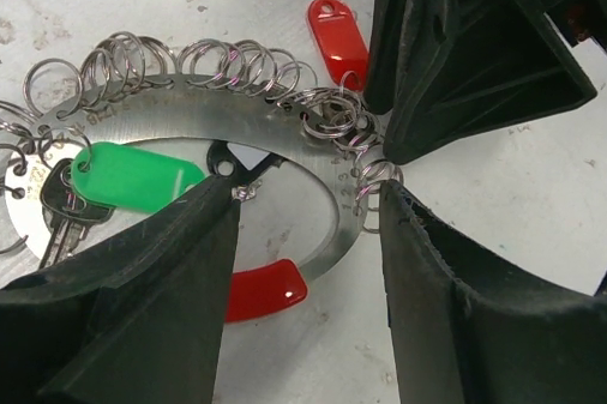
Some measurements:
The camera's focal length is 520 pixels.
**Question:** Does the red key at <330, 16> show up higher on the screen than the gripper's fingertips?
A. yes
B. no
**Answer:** A. yes

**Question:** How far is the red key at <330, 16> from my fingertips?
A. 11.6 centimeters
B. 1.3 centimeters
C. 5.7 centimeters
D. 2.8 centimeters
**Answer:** A. 11.6 centimeters

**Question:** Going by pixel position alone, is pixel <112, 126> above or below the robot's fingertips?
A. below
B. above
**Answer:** B. above

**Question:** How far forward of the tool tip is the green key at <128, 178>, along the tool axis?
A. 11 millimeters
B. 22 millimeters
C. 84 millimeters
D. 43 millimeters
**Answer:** B. 22 millimeters

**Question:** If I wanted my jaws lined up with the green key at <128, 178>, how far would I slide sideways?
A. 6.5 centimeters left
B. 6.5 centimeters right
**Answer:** A. 6.5 centimeters left

